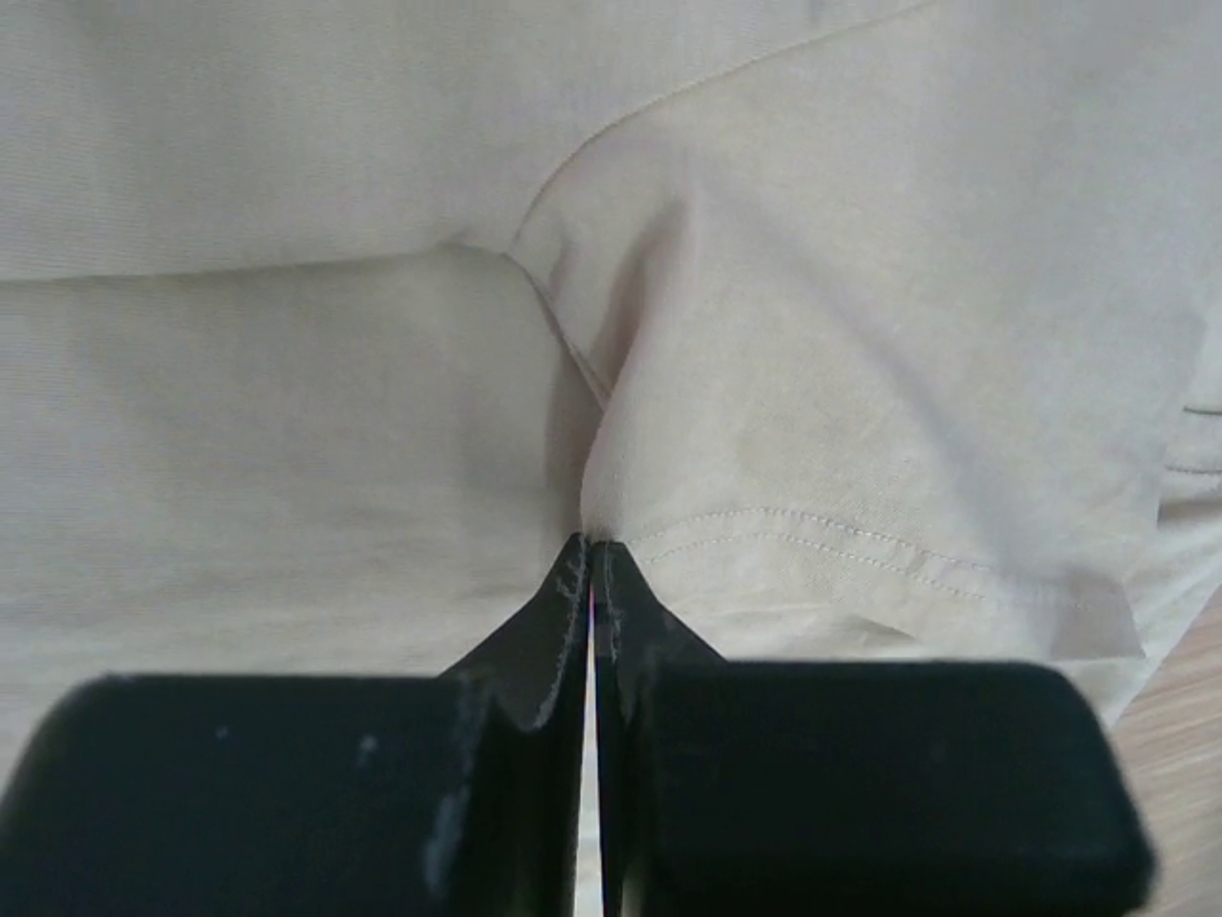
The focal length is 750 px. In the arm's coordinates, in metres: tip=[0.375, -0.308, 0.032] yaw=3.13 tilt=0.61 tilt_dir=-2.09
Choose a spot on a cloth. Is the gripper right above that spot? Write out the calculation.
Cloth: at (812, 300)
Where the gripper would land: (580, 533)
Error right in the picture ≈ 0.051 m
Error up in the picture ≈ 0.047 m
Picture right, in the arm's axes = (cos(yaw), sin(yaw)) = (cos(3.13), sin(3.13)) = (-1.000, 0.012)
Picture up, in the arm's axes = (-sin(yaw), cos(yaw)) = (-0.012, -1.000)
Move = error right × picture right + error up × picture up = 0.051 × (-1.000, 0.012) + 0.047 × (-0.012, -1.000) = (-0.052, -0.046) m
Goal = tip + move = (0.375, -0.308) + (-0.052, -0.046) = (0.323, -0.354) m
Distance to move = √((-0.052)² + (-0.046)²) = 0.069 m
Lined up (within 0.02 m)? 0.069 ≥ 0.02, so no
